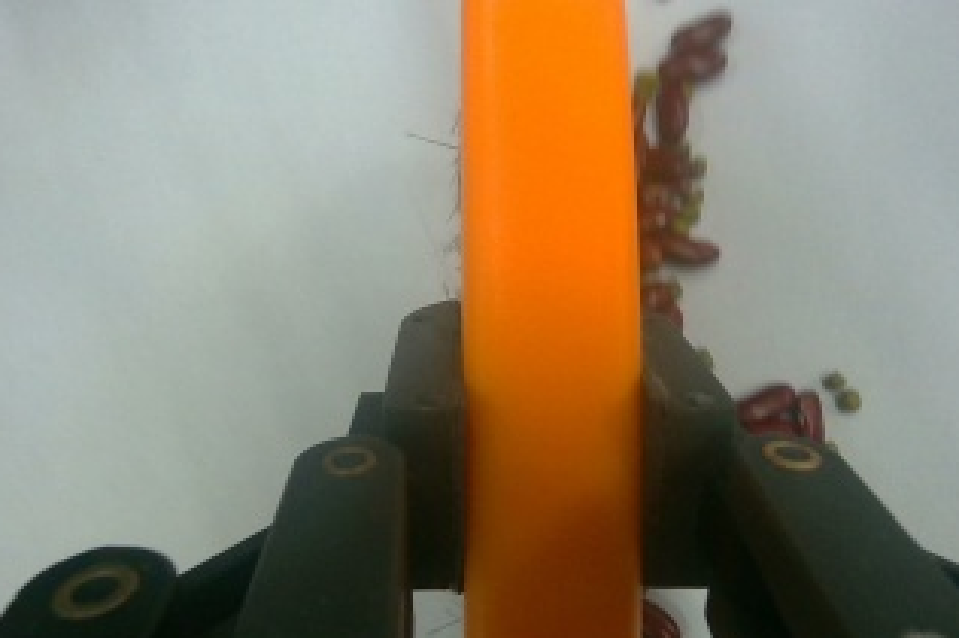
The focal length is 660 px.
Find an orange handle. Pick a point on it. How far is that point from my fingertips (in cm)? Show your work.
Where the fingertips would meet: pixel (533, 402), depth: about 11.2 cm
Orange handle: pixel (550, 250), depth: about 7.6 cm
Forward = object depth - fingertip depth = 7.6 - 11.2 = -3.6 cm
Right of the fingertips: about -0.1 cm
Down from the fingertips: about -2.0 cm
Straight-line distance = sqrt(forward^2 + right^2 + down^2) = sqrt((-3.6)^2 + (-0.1)^2 + (-2.0)^2) = 4.1 cm
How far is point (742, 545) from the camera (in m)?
0.068
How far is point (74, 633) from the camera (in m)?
0.054
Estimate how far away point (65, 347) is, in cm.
19.4
